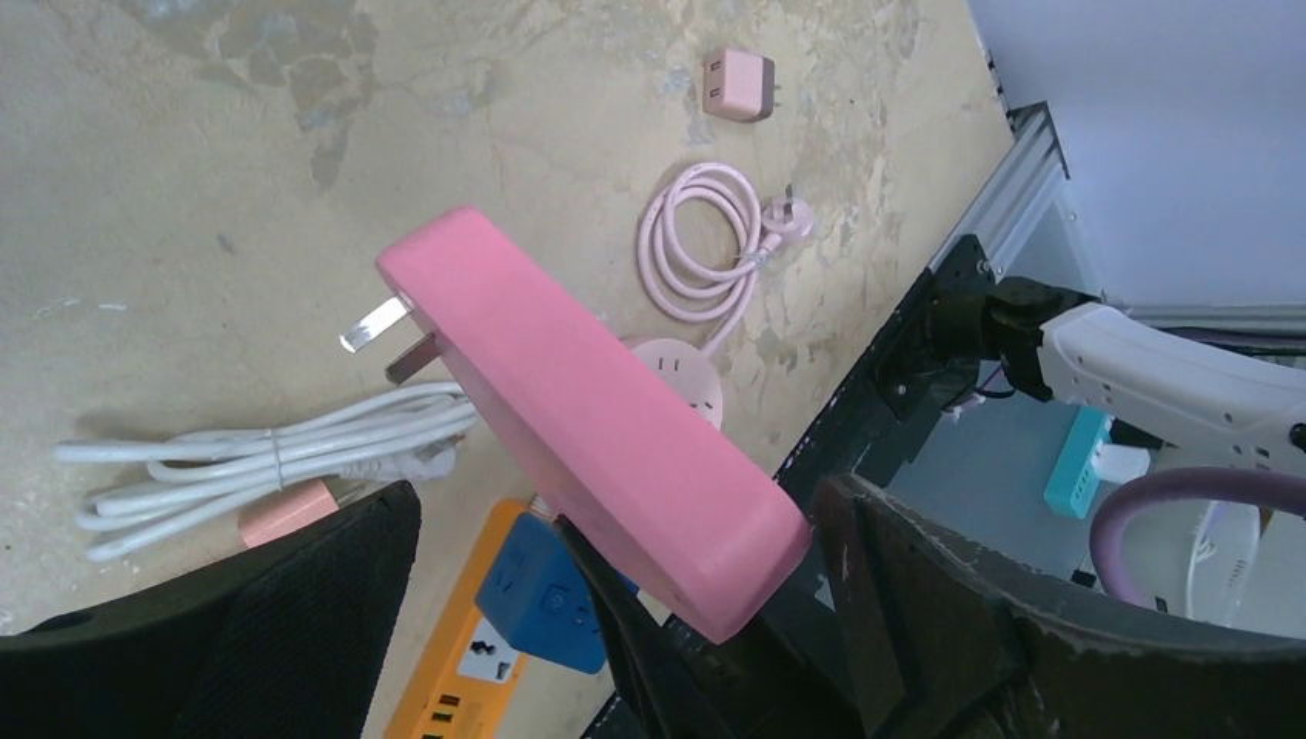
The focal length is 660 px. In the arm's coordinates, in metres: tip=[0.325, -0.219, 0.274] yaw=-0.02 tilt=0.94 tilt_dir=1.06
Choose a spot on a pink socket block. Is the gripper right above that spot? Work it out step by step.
Pink socket block: at (687, 516)
Going straight down, the gripper lands at: (392, 400)
Gap right in the picture: about 0.003 m
Gap up in the picture: about -0.003 m
Picture right, in the arm's axes = (cos(yaw), sin(yaw)) = (cos(-0.02), sin(-0.02)) = (1.000, -0.020)
Picture up, in the arm's axes = (-sin(yaw), cos(yaw)) = (0.020, 1.000)
Move = gap right * picture right + gap up * picture up = 0.003 * (1.000, -0.020) + (-0.003) * (0.020, 1.000) = (0.003, -0.003) m
Goal = tip + move = (0.325, -0.219) + (0.003, -0.003) = (0.328, -0.222) m
Distance to move = sqrt(0.003^2 + (-0.003)^2) = 0.004 m
Lined up (within 0.02 m)? 0.004 < 0.02, so yes
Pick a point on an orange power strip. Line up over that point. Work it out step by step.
Orange power strip: at (450, 707)
Going straight down, the gripper lands at: (392, 400)
Gap right in the picture: about 0.025 m
Gap up in the picture: about -0.174 m
Picture right, in the arm's axes = (cos(yaw), sin(yaw)) = (cos(-0.02), sin(-0.02)) = (1.000, -0.020)
Picture up, in the arm's axes = (-sin(yaw), cos(yaw)) = (0.020, 1.000)
Move = gap right * picture right + gap up * picture up = 0.025 * (1.000, -0.020) + (-0.174) * (0.020, 1.000) = (0.022, -0.174) m
Goal = tip + move = (0.325, -0.219) + (0.022, -0.174) = (0.347, -0.393) m
Distance to move = sqrt(0.022^2 + (-0.174)^2) = 0.175 m
Lined up before moving (within 0.02 m)? 0.175 >= 0.02, so no
